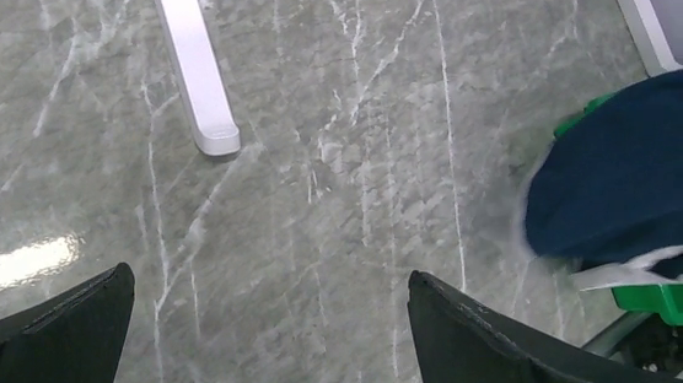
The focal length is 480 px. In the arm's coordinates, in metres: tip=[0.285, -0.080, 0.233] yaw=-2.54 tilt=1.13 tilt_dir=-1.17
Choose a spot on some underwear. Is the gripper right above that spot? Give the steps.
Underwear: at (622, 184)
Going straight down, the gripper lands at: (164, 304)
Error right in the image ≈ 0.254 m
Error up in the image ≈ 0.075 m
Image right, in the arm's axes = (cos(yaw), sin(yaw)) = (cos(-2.54), sin(-2.54)) = (-0.824, -0.566)
Image up, in the arm's axes = (-sin(yaw), cos(yaw)) = (0.566, -0.824)
Move = error right × image right + error up × image up = 0.254 × (-0.824, -0.566) + 0.075 × (0.566, -0.824) = (-0.167, -0.206) m
Target = tip + move = (0.285, -0.080) + (-0.167, -0.206) = (0.118, -0.286) m
Distance to move = √((-0.167)² + (-0.206)²) = 0.265 m
Lined up (within 0.02 m)? 0.265 ≥ 0.02, so no
